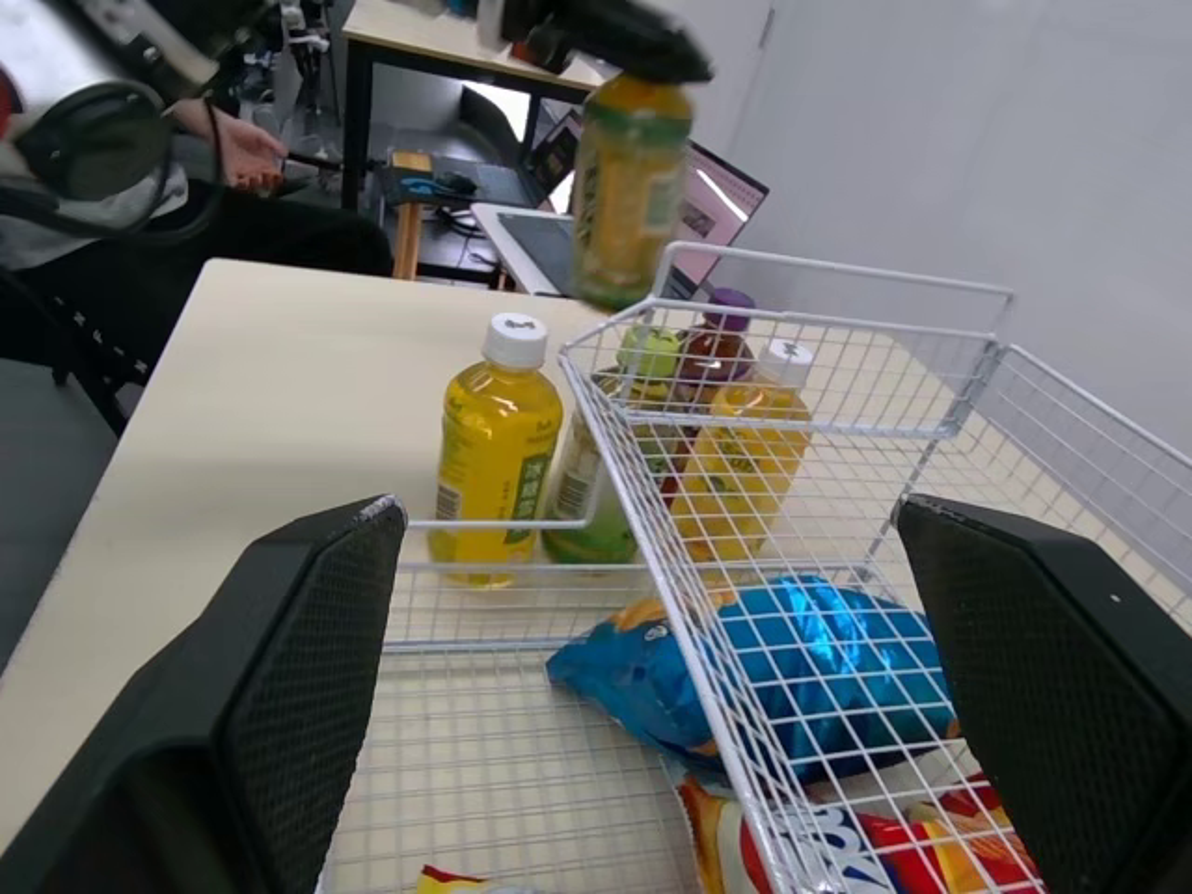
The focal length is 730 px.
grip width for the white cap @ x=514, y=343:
1.3 inches.
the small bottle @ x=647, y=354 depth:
13.8 inches.
